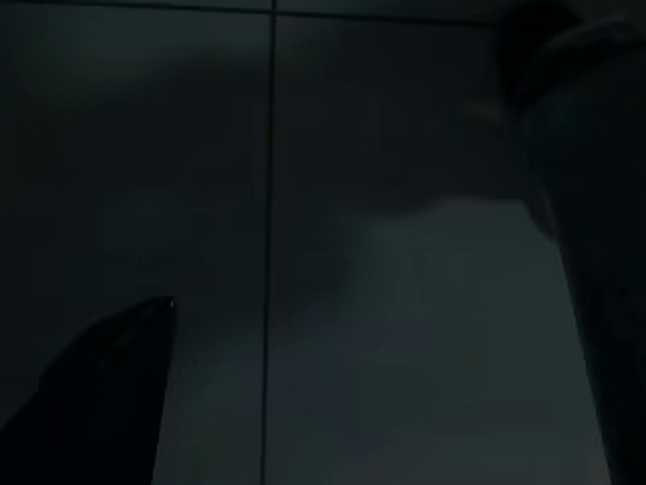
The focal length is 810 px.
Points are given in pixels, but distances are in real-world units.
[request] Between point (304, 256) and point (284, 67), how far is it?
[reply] 5.3 inches
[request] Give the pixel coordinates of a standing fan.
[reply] Not in frame
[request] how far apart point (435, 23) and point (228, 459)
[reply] 14.5 inches
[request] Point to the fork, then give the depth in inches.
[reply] No fork visible
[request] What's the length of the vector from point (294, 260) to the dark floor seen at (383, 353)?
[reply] 3.8 inches
